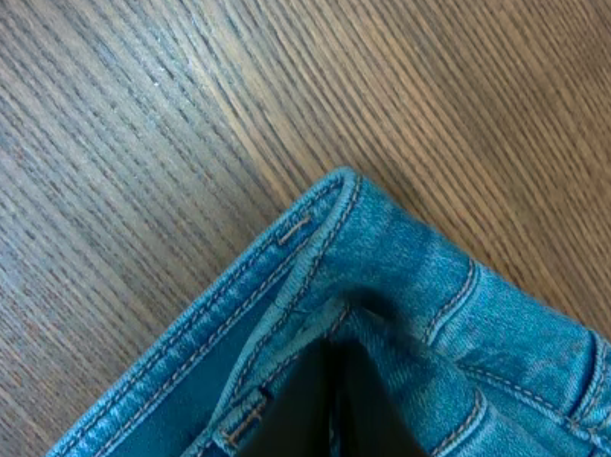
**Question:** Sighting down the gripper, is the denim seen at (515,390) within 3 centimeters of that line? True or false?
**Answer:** false

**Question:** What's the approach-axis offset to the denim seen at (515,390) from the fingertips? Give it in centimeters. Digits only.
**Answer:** 1.5

